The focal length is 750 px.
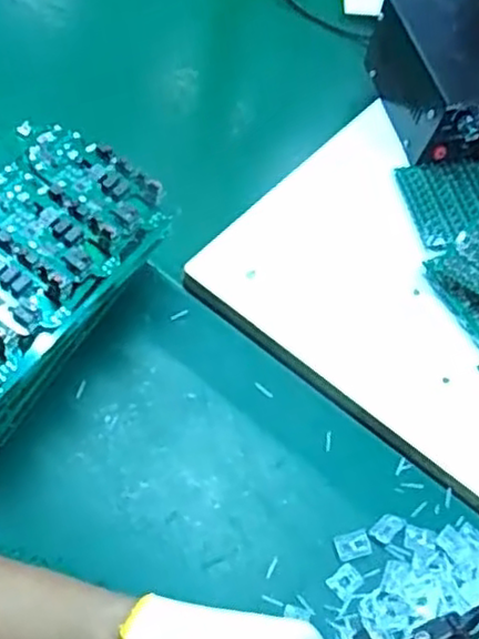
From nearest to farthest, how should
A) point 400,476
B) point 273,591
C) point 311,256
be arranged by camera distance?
point 273,591 → point 400,476 → point 311,256

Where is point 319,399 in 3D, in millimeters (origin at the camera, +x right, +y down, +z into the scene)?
(56, 58, 524)

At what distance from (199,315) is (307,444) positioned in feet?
0.408

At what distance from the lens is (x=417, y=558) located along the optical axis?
46.8 cm

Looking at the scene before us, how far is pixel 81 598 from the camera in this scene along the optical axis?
0.369 metres

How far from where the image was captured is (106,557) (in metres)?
0.446

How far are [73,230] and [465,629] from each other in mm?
317

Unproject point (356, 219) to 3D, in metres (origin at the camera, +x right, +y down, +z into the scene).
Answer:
(0.091, -0.077, 0.596)

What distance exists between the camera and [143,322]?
0.541 m

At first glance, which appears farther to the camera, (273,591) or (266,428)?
(266,428)

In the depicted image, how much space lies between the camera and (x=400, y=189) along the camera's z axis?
0.624 meters

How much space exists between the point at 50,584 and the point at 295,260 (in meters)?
0.299

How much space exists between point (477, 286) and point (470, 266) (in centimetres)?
1.7

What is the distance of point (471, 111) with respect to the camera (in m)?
0.608

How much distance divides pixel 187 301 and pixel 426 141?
23.8cm

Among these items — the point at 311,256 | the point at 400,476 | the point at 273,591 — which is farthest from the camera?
the point at 311,256

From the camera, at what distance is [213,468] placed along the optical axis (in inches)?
19.20

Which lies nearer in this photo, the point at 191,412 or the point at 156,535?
the point at 156,535

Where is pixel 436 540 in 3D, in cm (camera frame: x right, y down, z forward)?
(12.7, 14.4, 47.7)

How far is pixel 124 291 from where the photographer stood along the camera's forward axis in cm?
55.2

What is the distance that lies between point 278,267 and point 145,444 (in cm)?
16.8

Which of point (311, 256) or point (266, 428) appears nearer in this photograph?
point (266, 428)

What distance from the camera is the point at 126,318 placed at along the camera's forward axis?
0.542 m
